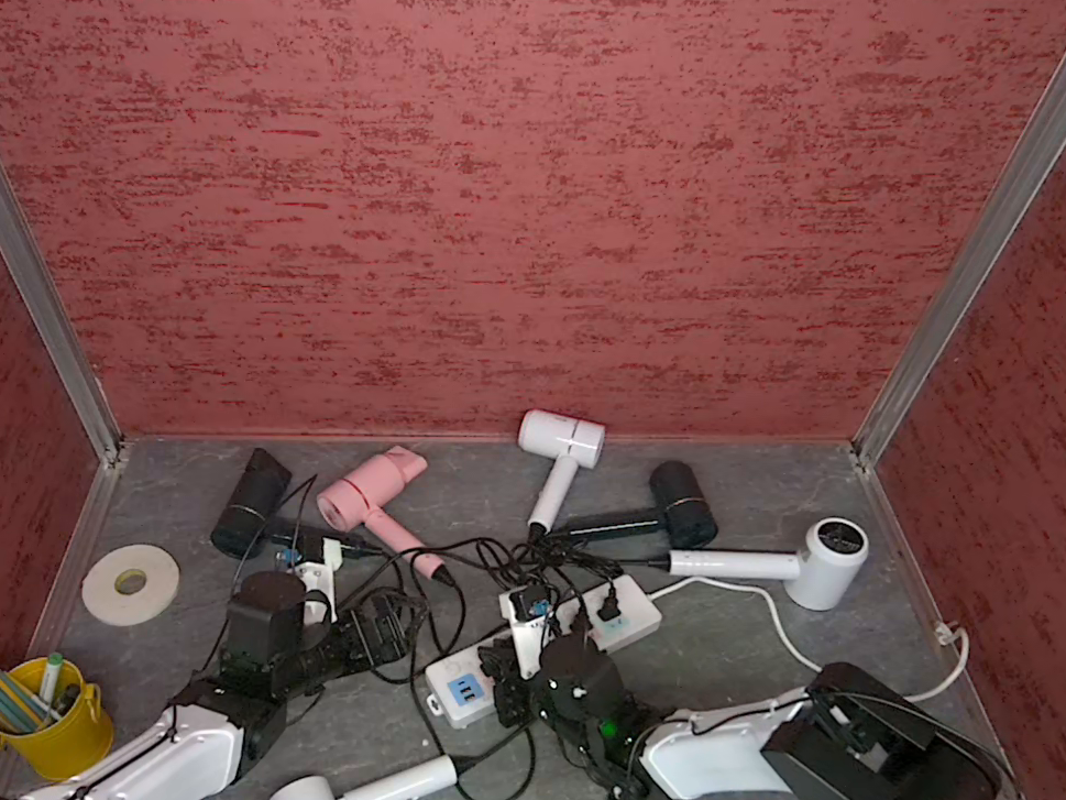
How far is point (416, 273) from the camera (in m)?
1.029
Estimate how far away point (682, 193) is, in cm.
94.7
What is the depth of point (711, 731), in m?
0.600
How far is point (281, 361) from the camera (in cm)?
114.9
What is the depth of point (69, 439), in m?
1.166
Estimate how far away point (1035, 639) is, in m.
0.919
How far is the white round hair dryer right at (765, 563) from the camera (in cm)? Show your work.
Opposite edges: (667, 563), (863, 563)
Real size ≈ 23.3 cm
Apparent size = 863 − 667 = 196 px
Focal length ≈ 800 px
Depth = focal length × real size / apparent size = 800 × 23.3 / 196 = 95.1 cm
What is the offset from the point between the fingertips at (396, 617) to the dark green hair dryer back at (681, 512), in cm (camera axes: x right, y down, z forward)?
37.3, -11.7, 21.2
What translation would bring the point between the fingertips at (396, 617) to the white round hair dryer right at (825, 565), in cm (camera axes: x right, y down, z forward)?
52.1, -5.1, 10.8
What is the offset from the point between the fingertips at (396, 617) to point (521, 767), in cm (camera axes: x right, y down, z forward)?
14.0, 17.5, 3.4
